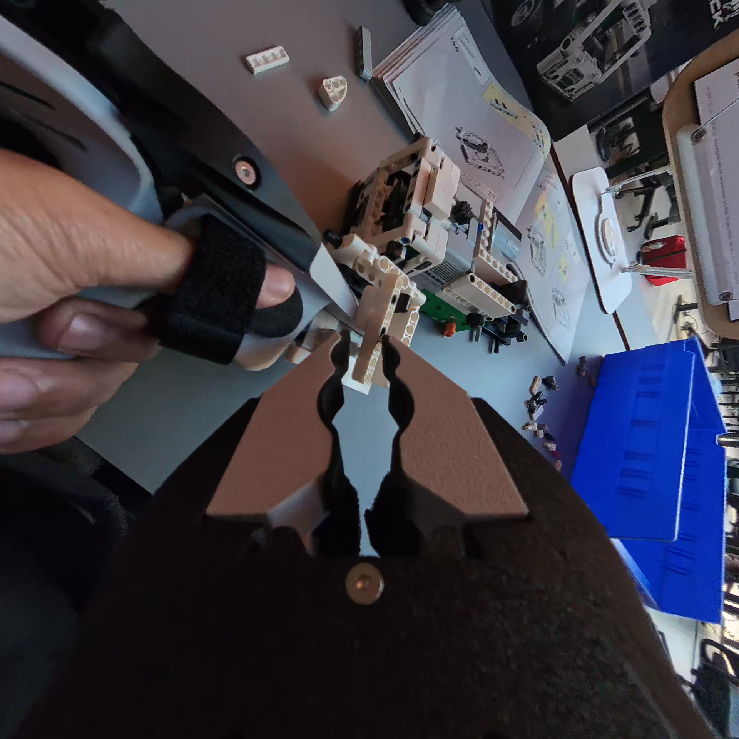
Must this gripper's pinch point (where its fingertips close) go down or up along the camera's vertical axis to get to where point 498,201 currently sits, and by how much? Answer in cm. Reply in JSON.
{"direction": "up", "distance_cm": 14.6}

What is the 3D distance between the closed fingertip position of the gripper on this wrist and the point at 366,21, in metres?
0.285

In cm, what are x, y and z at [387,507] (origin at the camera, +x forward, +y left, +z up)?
(21.7, -1.3, -9.7)

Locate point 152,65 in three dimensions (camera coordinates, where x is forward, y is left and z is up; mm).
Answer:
(74, 52, 73)

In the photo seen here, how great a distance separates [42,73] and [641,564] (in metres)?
0.675

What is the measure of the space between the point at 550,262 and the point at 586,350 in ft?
0.505

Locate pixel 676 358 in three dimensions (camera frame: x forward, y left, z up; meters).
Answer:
(0.400, -0.397, 0.015)

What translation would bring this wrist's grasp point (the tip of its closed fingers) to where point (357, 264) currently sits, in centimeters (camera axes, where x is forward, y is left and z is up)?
(0.3, 0.5, 3.7)

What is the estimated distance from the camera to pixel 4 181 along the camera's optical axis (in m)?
0.061

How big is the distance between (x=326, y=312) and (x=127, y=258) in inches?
3.49

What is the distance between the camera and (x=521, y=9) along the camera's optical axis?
0.346 metres

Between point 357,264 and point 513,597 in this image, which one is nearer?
point 513,597

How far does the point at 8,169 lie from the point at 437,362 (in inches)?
9.84

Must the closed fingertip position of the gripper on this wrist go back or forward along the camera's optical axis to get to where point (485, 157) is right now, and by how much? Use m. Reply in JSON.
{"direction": "forward", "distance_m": 0.157}

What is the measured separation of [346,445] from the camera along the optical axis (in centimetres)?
21.3

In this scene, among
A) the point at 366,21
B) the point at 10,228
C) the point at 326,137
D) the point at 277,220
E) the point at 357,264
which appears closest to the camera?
the point at 10,228

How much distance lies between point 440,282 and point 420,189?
5.8cm

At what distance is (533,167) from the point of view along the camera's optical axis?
0.340 m

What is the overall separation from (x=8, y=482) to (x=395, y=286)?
0.750 feet

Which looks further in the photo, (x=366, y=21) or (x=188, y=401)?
(x=366, y=21)

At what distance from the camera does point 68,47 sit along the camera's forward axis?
0.232 ft

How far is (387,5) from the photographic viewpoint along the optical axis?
26.6 cm

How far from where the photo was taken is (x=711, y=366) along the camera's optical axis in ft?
12.683

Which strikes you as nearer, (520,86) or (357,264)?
(357,264)

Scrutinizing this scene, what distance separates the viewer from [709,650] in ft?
7.030

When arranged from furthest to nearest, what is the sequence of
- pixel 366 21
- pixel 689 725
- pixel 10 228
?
pixel 366 21, pixel 10 228, pixel 689 725

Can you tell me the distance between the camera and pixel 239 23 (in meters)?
0.191
